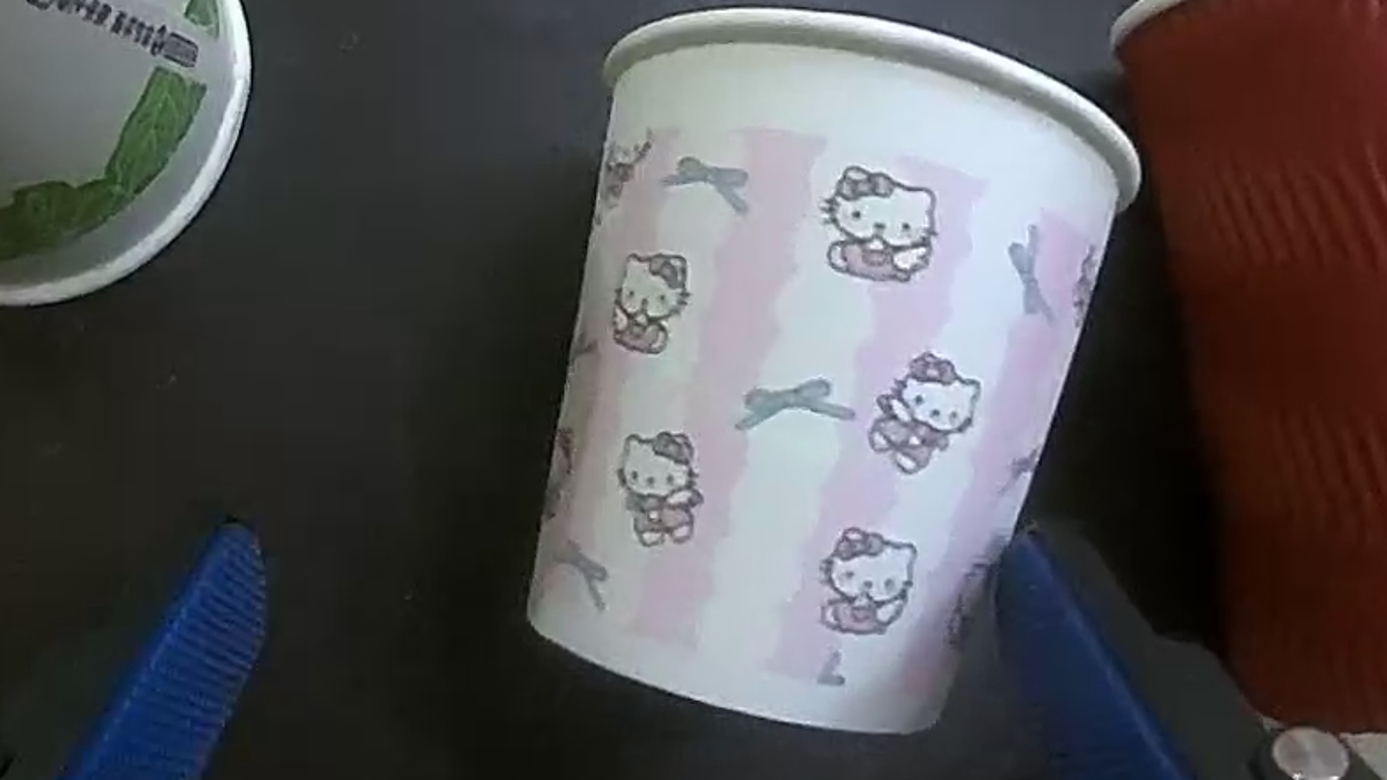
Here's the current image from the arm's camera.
<question>Pulling a string tight with the white printed cup located at (x=850, y=229) as the anchor and the red ribbed cup located at (x=1350, y=124) as the far end, which way does it stretch in the image, right or left?
A: left
B: right</question>
<answer>B: right</answer>
<question>From the camera's view, which of the two is not the leftmost: the red ribbed cup located at (x=1350, y=124) or the white printed cup located at (x=850, y=229)?
A: the red ribbed cup
B: the white printed cup</question>
<answer>A: the red ribbed cup</answer>
